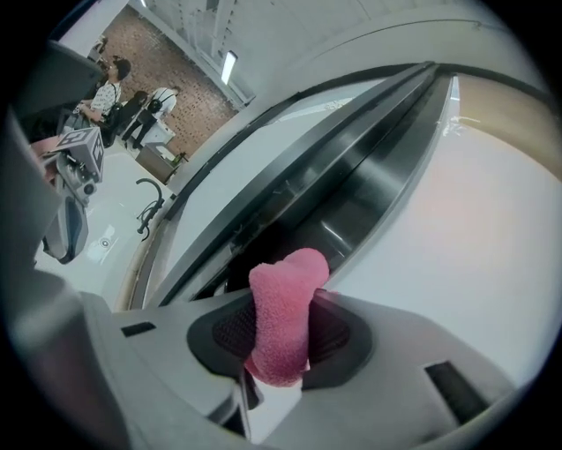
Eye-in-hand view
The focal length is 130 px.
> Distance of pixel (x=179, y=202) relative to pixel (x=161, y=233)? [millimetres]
I get 447 mm.
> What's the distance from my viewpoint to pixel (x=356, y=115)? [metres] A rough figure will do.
It's roughly 0.16 m from the lens.
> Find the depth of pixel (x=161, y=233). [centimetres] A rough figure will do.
Its depth is about 119 cm.
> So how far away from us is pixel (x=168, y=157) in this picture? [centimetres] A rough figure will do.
About 130 cm from the camera.
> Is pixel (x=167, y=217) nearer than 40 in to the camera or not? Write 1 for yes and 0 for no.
0
